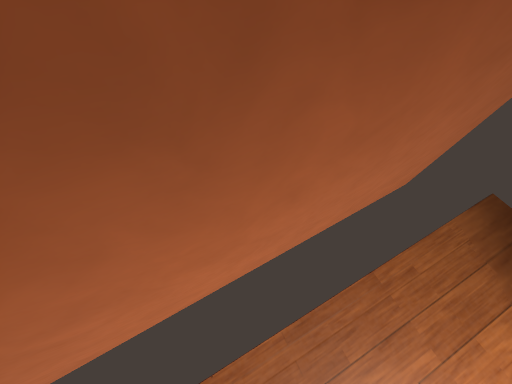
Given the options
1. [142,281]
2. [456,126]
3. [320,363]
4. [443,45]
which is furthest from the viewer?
[320,363]

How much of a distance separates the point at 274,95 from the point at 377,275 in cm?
254.3

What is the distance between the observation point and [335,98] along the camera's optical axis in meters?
0.552

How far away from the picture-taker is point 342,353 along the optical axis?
196.7 cm

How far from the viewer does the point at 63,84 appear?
26.1 cm

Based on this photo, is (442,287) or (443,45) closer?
(443,45)

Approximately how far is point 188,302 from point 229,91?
2.157 meters

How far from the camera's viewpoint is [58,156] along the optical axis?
32.8cm

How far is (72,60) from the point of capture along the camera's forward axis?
0.247 metres

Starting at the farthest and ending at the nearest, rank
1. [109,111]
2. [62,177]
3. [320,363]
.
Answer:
1. [320,363]
2. [62,177]
3. [109,111]

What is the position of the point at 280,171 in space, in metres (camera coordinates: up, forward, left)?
(0.074, 0.737, -0.089)

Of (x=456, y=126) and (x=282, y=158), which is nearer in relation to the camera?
(x=282, y=158)

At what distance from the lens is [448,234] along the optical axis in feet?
8.157

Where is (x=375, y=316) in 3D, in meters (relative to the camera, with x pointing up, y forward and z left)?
(-1.284, 2.103, -1.232)

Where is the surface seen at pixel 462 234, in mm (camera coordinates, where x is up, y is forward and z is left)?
(-517, 2482, -2513)

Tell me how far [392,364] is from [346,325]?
1.564 ft

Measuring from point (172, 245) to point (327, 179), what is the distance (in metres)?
0.794

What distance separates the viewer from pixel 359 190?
1668 mm

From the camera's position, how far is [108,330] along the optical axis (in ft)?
4.509

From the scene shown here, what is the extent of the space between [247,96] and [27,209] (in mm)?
464

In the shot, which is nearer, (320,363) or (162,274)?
(162,274)

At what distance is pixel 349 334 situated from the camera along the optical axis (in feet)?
6.681

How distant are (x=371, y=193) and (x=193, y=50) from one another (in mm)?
2186
